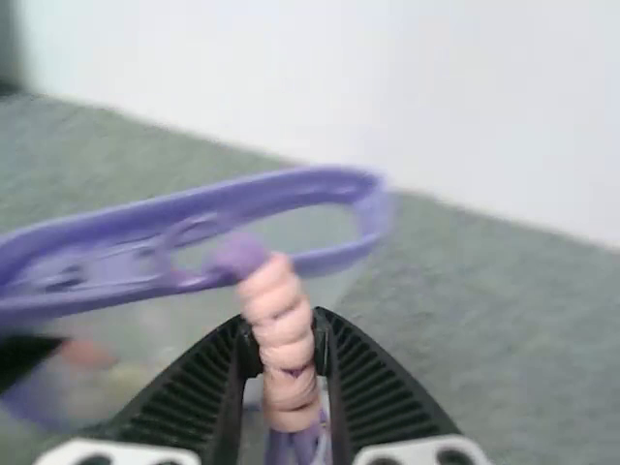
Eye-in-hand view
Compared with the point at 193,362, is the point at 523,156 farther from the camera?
yes
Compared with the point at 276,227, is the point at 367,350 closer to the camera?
yes
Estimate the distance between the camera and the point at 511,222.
53.0 cm
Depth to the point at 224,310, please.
33.7 cm
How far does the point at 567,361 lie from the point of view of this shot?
37.8 cm
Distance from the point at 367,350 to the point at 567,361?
34.7 cm
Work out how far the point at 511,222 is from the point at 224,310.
36.9 cm
